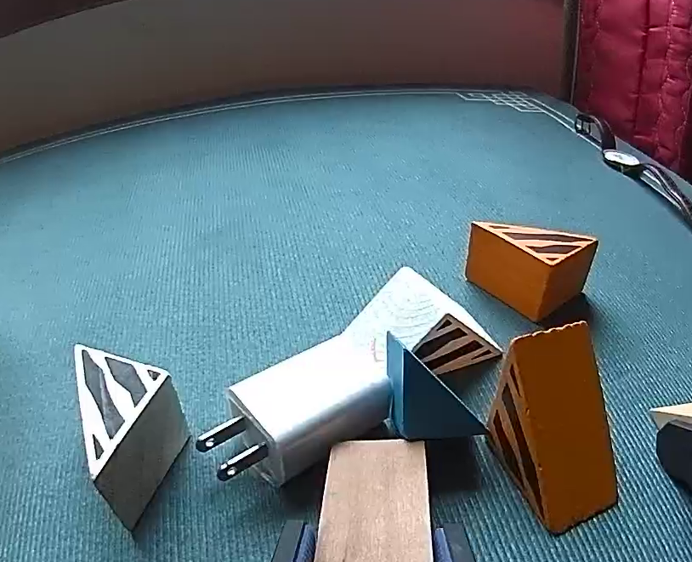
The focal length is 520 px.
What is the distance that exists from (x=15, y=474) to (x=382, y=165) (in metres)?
0.268

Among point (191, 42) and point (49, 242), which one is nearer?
point (49, 242)

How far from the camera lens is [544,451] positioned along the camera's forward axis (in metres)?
0.131

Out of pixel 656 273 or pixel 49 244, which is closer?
pixel 656 273

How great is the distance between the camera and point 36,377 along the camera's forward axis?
183 mm

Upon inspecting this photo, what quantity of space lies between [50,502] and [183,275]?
0.397 ft

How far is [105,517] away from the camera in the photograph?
5.26 inches

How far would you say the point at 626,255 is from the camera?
0.835 feet

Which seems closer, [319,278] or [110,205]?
[319,278]

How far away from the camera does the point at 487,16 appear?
51.8 cm

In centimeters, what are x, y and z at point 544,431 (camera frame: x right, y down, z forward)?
(5.5, 4.0, 13.2)

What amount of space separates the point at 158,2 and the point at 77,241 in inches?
12.24

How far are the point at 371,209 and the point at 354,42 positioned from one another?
312 mm

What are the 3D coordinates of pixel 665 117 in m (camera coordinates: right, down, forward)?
(0.261, -0.153, 0.369)

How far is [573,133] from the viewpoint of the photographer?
1.362ft

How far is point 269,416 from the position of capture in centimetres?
13.7

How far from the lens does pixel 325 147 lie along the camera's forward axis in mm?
357
